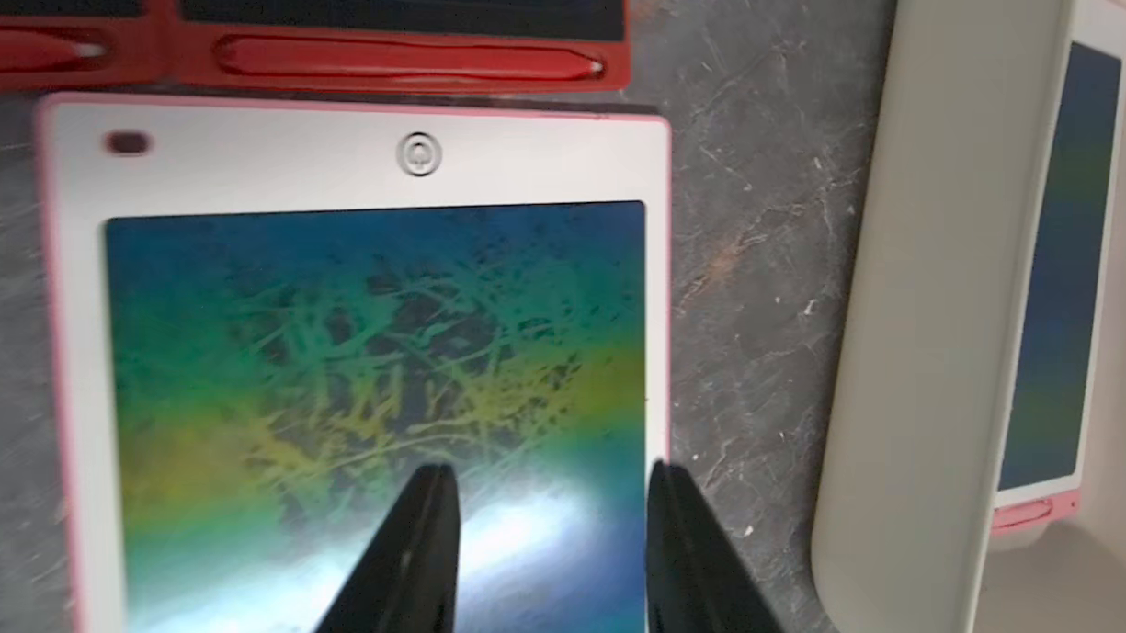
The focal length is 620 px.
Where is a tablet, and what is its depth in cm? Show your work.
Pixel: (358, 292)
Edges: (62, 449), (665, 449)
Size in the image = 665 - 62 = 603 px
True size ~ 19.2 cm
Distance = focal length * true size / size in the image = 620 * 19.2 / 603 = 19.7 cm
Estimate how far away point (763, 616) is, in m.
0.069
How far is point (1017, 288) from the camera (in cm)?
22.1
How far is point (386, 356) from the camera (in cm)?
19.3
